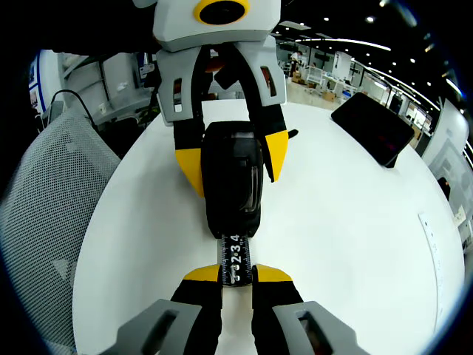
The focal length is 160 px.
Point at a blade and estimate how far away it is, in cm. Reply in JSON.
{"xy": [236, 259], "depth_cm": 11.9}
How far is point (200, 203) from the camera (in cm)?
17.3
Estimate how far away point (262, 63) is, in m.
0.091
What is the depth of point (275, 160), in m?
0.130
